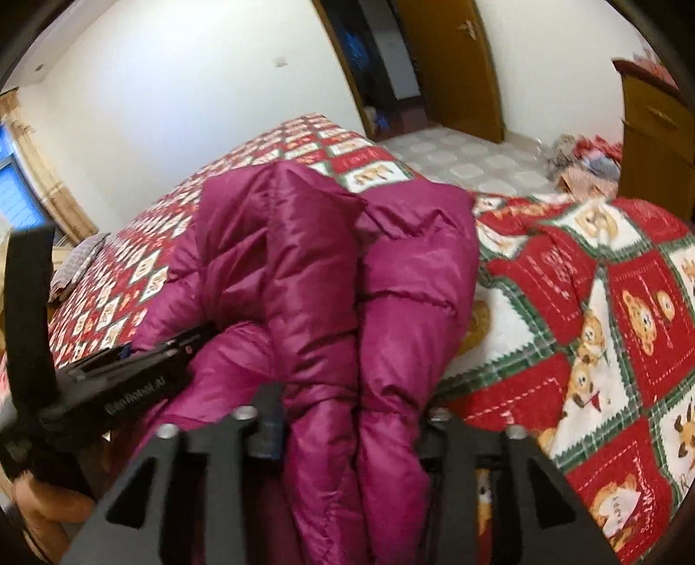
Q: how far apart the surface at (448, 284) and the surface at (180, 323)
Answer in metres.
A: 0.132 m
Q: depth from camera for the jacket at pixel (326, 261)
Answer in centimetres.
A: 9.4 cm
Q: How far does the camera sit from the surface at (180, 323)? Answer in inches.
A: 4.9 in
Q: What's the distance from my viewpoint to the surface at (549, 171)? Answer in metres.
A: 1.002 m
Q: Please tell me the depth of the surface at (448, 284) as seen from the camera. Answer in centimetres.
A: 9.8 cm
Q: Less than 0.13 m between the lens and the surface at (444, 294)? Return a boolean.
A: True
